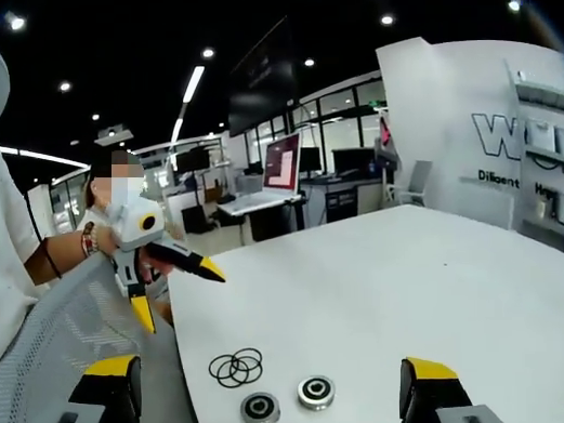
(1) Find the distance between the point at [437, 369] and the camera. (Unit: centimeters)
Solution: About 6.7 cm.
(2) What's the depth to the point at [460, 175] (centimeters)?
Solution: Looks like 168.6 cm.
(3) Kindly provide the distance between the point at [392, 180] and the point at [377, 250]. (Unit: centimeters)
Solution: My estimate is 218.5 cm.
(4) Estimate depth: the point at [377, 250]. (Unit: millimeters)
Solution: 583 mm.
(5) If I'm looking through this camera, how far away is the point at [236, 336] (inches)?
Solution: 12.2 in or so.
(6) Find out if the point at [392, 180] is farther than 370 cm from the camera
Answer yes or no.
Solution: no
